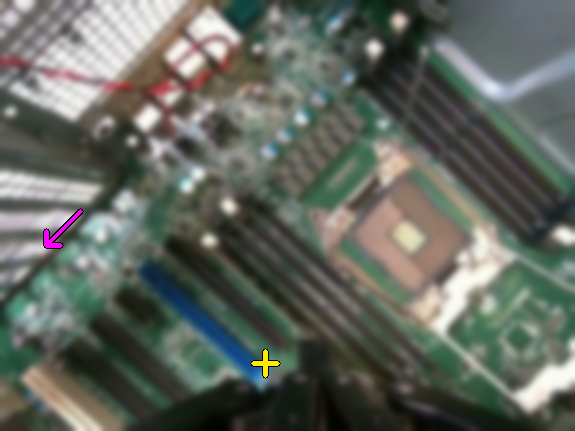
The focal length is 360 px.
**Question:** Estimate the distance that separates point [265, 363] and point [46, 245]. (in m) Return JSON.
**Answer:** {"result_m": 0.138}

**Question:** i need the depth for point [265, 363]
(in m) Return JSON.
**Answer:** {"result_m": 0.204}

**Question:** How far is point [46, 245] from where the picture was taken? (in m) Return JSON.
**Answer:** {"result_m": 0.191}

